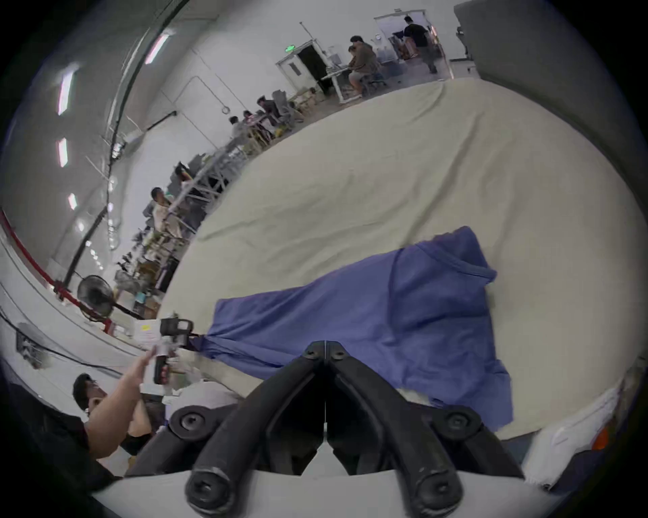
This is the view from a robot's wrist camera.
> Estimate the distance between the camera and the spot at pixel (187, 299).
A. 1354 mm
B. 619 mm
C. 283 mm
B. 619 mm
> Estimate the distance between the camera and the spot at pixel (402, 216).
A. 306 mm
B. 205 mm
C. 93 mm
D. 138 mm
A. 306 mm
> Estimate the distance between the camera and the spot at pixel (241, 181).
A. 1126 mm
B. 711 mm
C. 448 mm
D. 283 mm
A. 1126 mm
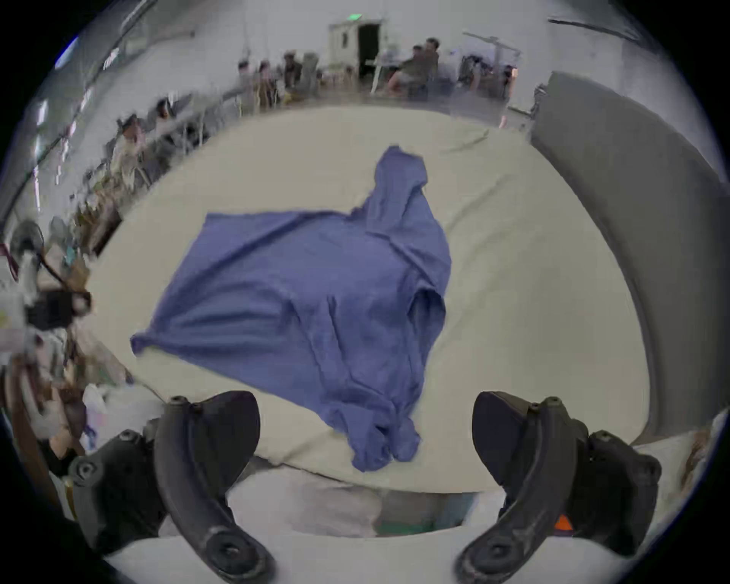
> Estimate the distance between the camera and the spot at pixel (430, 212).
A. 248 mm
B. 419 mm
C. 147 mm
B. 419 mm
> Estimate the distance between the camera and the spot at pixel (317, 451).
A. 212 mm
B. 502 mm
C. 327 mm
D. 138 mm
A. 212 mm
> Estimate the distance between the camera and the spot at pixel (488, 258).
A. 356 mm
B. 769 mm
A. 356 mm
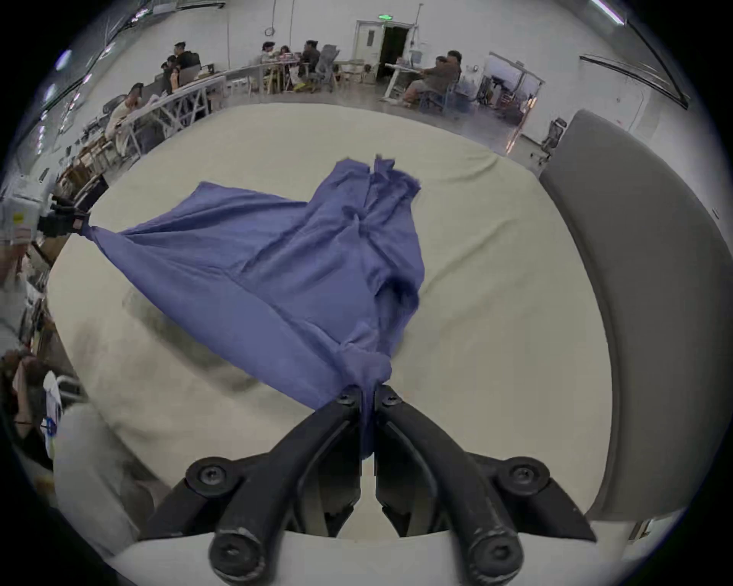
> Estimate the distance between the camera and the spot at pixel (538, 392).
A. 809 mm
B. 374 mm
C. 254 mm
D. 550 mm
C. 254 mm
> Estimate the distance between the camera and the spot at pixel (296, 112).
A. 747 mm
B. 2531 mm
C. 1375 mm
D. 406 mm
A. 747 mm
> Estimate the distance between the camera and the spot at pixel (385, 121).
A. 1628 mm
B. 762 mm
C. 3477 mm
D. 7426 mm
B. 762 mm
